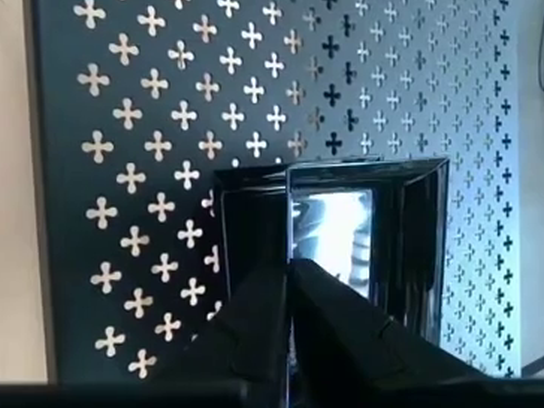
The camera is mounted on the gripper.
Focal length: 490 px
Q1. Which one's nearer, point <59, 76> or the small glossy black square plate at <359, 247>?
A1. Point <59, 76>.

Q2. From this vantage point, how far off is point <301, 198>?
A2. 135 millimeters.

Q3. Hey, which is nearer the camera, point <423, 278> or point <97, 286>?
A3. Point <97, 286>.

Q4. Estimate the real-world distance between the small glossy black square plate at <359, 247> and point <301, 198>.
A4. 27 millimeters.

Q5. Report the depth value at point <272, 181>.
A5. 128 millimeters.

Q6. How far is point <26, 127> from where the picture was taken?
A6. 226 millimeters.

Q7. Give an estimate of the distance between point <59, 76> and point <26, 127>.
A7. 139 millimeters.

